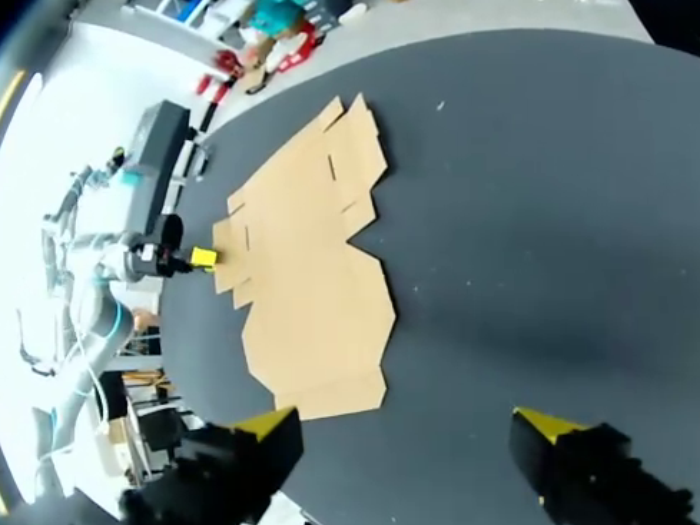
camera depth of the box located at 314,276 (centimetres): 36
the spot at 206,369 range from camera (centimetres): 53
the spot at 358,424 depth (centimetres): 29
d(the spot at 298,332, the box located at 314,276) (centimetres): 7
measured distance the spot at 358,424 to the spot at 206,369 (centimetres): 39
